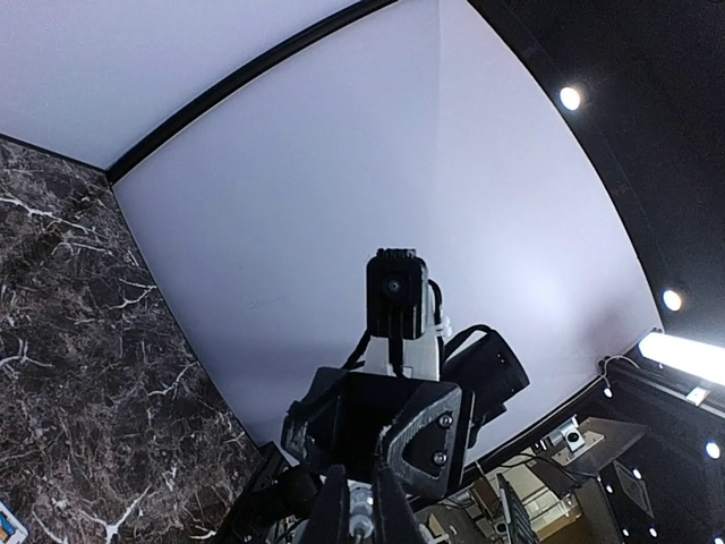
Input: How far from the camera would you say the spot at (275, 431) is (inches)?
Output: 31.4 inches.
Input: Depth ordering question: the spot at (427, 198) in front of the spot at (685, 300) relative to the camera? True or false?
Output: True.
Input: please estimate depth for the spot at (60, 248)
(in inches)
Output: 19.2 inches.
